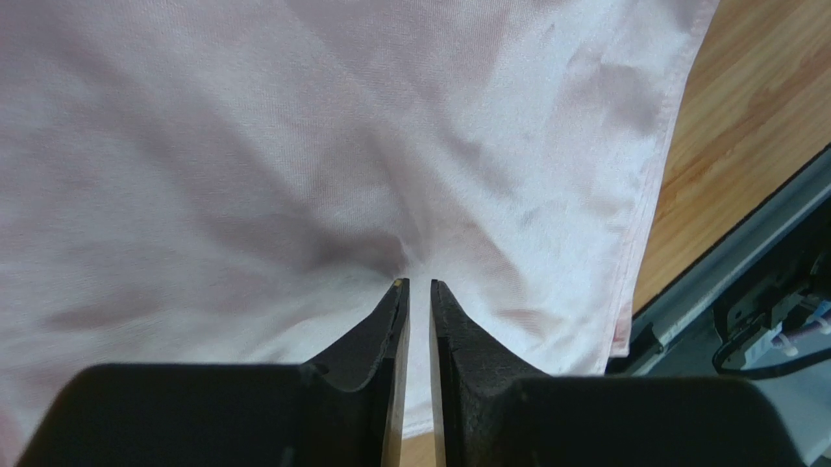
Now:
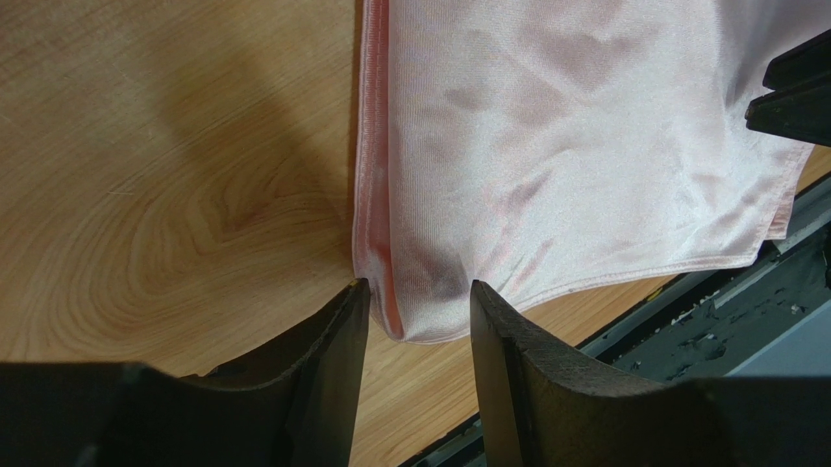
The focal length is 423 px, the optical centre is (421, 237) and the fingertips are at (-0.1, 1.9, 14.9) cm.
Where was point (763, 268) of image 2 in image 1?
[648, 361]
